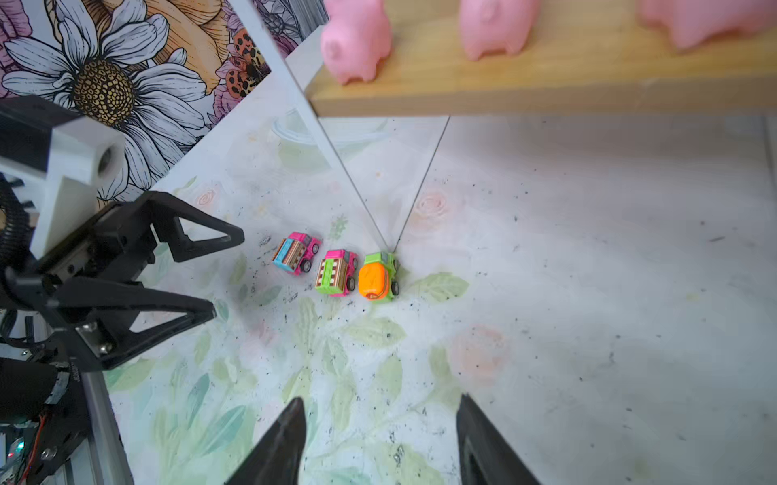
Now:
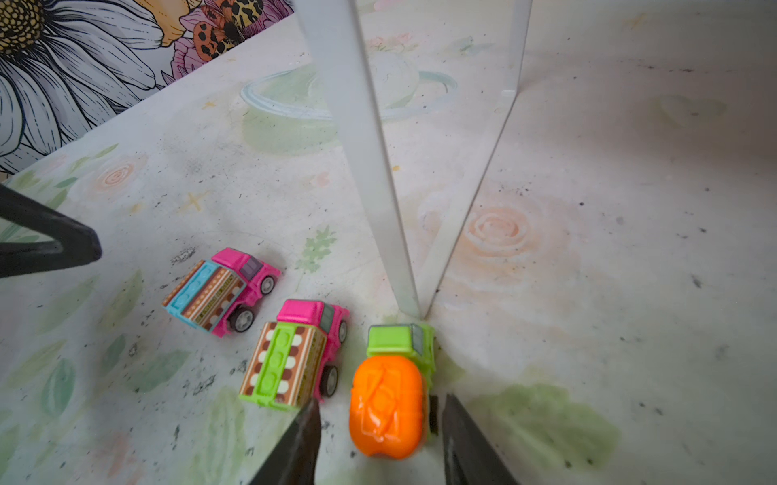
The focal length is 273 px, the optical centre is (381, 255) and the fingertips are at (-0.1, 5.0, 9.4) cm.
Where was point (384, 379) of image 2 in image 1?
[369, 272]
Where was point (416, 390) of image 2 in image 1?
[382, 273]
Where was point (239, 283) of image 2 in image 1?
[303, 247]
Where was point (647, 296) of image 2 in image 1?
[493, 228]
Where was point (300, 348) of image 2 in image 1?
[337, 267]
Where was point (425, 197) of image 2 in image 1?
[394, 190]
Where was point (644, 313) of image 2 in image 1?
[490, 235]
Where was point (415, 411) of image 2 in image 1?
[381, 279]
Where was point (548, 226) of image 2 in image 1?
[455, 199]
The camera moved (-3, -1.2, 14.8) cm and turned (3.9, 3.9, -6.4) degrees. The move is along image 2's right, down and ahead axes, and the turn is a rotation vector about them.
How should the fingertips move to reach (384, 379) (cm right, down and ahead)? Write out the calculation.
Same point in image 1: (369, 272)
Lens distortion: small, but non-square pixels can throw off triangulation
Estimated depth: about 9.2 cm
Right of the camera: about 0.1 cm
Down from the camera: about 3.9 cm
From the fingertips = (right, down, depth) - fingertips = (0.1, 3.9, 9.2) - (-0.1, 5.0, 9.4) = (0.2, -1.1, -0.2) cm
Is that point where the fingertips would close? maybe
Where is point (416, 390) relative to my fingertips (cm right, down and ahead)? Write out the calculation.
Same point in image 1: (382, 273)
Lens distortion: small
Corrected for the turn = (382, 273) rotated by (-3.9, -3.9, 6.4) degrees = (360, 291)
Parallax in y = 291 - 390 = -99 px
Pixels from centre = 291 - 255 = 36 px
Depth = (focal length * move down - pixels from centre * move ahead) / parallax = (273 * (-1.2) - 36 * 14.8) / (-99) = (-327.6 - 532.8) / (-99) = -860.4 / (-99) = 8.7 cm
Right of the camera: about 1.1 cm
Down from the camera: about 4.0 cm
From the fingertips = (right, down, depth) - fingertips = (1.1, 4.0, 8.7) - (-0.1, 5.0, 9.4) = (1.2, -1.0, -0.7) cm
Is that point where the fingertips would close? maybe
